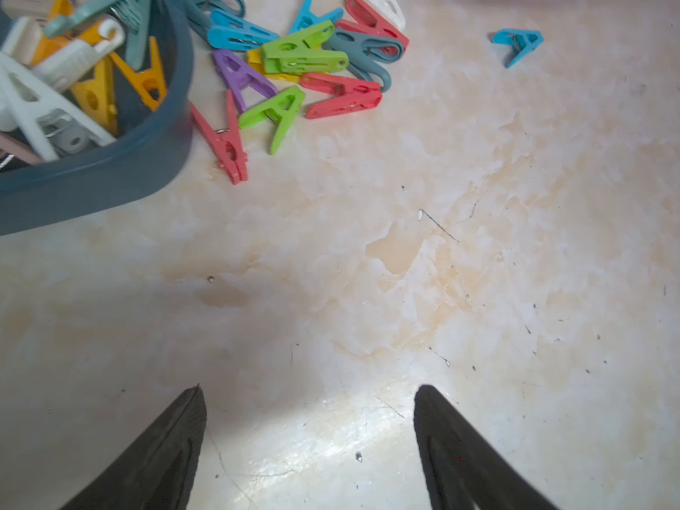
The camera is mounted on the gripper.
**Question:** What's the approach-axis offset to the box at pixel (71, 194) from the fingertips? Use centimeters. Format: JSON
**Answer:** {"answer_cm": 5.4}

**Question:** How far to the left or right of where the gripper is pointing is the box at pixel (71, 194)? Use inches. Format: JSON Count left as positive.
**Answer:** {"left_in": 3.8}

